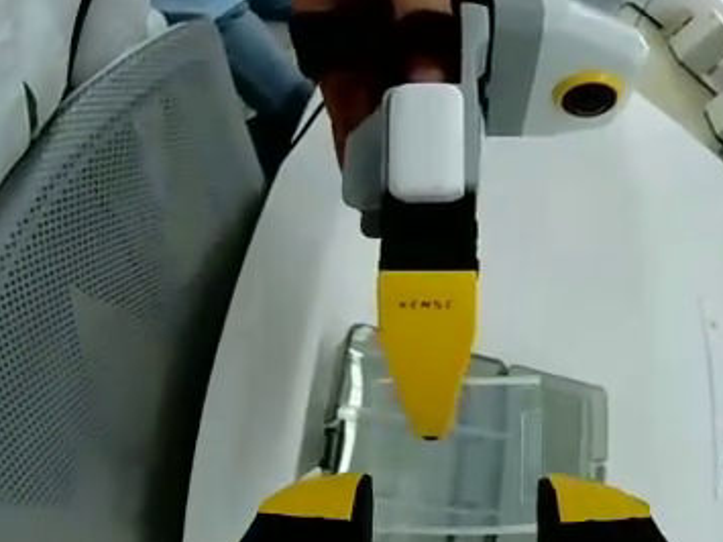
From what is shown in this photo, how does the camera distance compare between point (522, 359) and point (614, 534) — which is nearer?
point (614, 534)

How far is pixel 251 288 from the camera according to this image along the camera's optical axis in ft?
0.99

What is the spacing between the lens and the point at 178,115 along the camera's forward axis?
0.23 m

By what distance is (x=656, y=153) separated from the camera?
581 mm

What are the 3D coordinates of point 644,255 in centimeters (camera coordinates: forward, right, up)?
(45.4, 35.1, 2.2)

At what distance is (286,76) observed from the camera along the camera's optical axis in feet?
2.54

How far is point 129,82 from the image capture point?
184 millimetres

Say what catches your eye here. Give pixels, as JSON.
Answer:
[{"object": "box", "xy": [473, 530]}]

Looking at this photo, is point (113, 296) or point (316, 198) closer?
point (113, 296)

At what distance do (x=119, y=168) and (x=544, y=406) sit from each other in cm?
33.1

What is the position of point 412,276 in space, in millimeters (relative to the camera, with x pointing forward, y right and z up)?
(110, 13, -1)

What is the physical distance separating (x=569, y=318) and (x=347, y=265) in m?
0.22

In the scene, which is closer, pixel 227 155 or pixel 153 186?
pixel 153 186

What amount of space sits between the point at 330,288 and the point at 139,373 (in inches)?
5.96

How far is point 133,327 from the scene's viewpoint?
0.779ft

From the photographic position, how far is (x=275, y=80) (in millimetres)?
771

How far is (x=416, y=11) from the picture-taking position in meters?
0.12

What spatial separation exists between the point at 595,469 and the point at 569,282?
0.623 ft
